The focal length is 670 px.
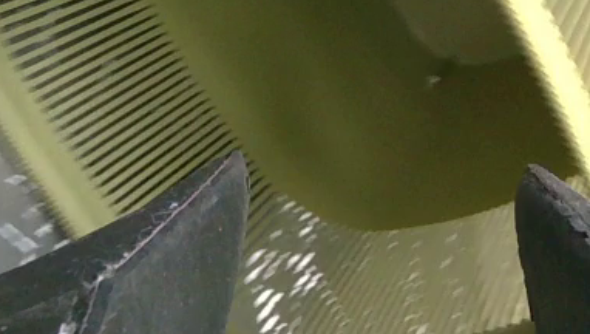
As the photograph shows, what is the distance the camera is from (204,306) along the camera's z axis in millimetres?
126

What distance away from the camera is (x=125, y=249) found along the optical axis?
0.099m

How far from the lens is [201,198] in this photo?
0.125 metres

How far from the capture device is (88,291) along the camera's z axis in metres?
0.084

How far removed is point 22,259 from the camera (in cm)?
32.2

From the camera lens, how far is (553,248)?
11.2 cm

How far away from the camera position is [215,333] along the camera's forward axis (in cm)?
13.3

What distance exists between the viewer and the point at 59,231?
334mm
